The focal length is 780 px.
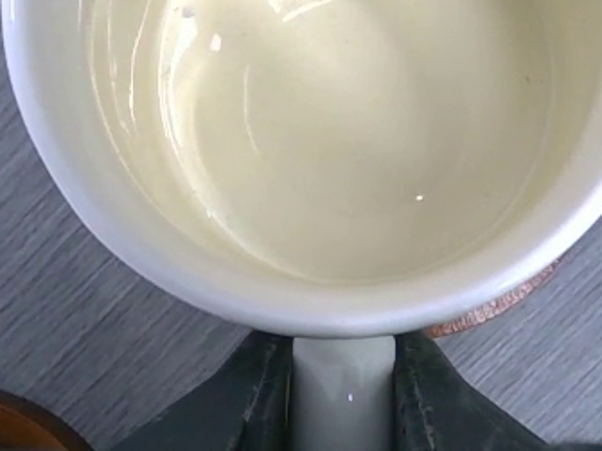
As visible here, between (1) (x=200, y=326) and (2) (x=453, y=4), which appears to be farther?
(1) (x=200, y=326)

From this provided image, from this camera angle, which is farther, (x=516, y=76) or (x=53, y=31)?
(x=516, y=76)

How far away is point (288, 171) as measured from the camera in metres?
0.143

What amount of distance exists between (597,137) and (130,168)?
0.068 m

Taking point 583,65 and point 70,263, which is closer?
point 583,65

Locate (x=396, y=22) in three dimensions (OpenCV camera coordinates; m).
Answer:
(0.018, -0.037, 0.141)

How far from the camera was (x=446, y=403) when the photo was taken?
9.9 cm

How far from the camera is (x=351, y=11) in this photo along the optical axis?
0.467ft

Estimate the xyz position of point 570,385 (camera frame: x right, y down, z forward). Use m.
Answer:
(0.075, 0.045, 0.210)

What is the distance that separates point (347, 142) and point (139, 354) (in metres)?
0.113

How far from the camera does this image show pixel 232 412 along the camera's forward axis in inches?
3.82

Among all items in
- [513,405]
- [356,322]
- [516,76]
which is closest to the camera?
[356,322]

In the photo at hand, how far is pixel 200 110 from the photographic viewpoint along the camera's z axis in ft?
0.467

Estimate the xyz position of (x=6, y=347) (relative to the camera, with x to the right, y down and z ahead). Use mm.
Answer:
(-86, 36, 231)

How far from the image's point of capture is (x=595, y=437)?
209 millimetres

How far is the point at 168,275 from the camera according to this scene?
0.107 meters

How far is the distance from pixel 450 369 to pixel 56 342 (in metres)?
0.149

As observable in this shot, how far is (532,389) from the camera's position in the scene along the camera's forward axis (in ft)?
0.695

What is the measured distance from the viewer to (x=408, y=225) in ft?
0.453

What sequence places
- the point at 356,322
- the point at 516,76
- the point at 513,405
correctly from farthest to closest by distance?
the point at 513,405 → the point at 516,76 → the point at 356,322

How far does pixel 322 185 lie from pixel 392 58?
27mm

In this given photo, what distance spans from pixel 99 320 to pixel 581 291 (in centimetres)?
13.7
